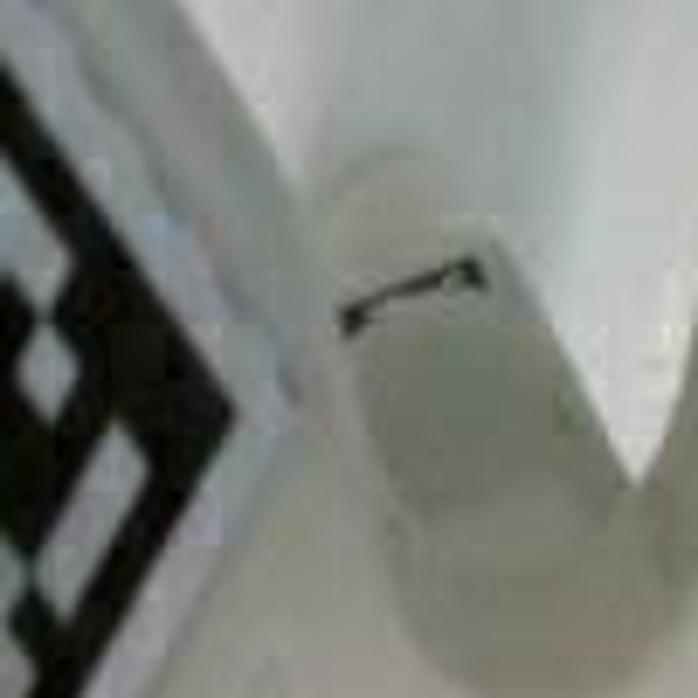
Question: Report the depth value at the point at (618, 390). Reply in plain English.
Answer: Estimated at 7.2 inches.

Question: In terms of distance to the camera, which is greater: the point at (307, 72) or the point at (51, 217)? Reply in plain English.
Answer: The point at (307, 72) is more distant.

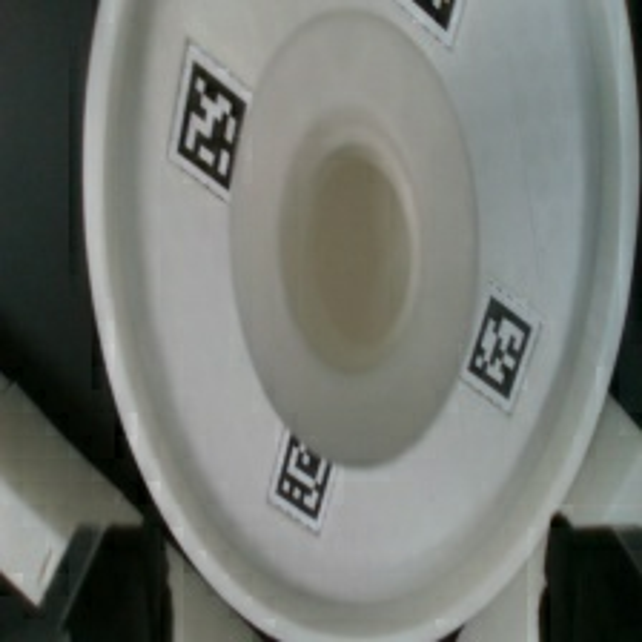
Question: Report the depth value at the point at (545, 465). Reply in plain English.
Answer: Estimated at 7.9 inches.

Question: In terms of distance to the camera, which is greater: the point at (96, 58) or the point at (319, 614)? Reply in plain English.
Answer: The point at (319, 614) is more distant.

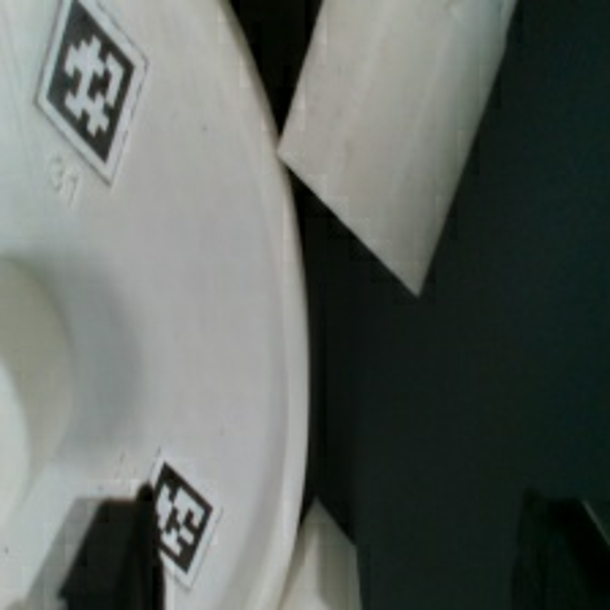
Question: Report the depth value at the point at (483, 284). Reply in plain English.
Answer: Estimated at 5.8 inches.

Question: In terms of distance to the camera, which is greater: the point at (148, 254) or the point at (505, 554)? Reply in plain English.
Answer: The point at (505, 554) is more distant.

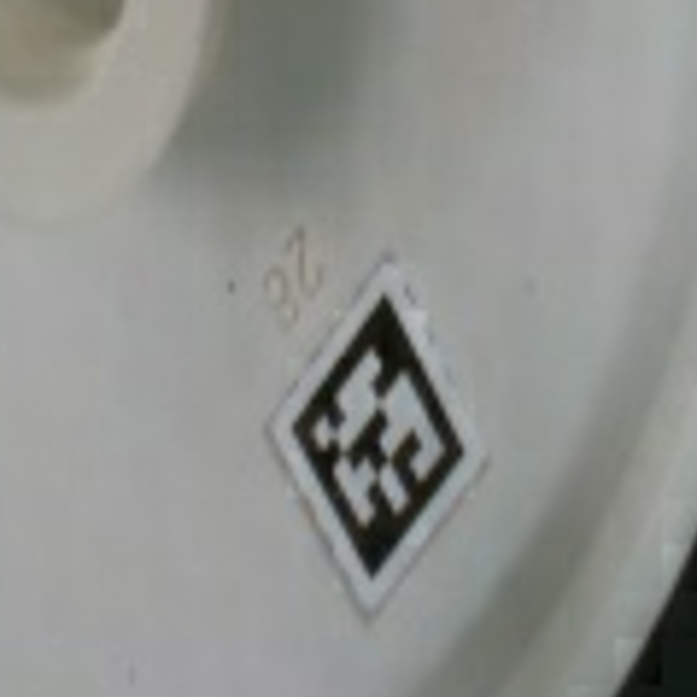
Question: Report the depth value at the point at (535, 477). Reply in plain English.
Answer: Estimated at 5.4 inches.

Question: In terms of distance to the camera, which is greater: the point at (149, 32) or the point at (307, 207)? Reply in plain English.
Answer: The point at (307, 207) is more distant.

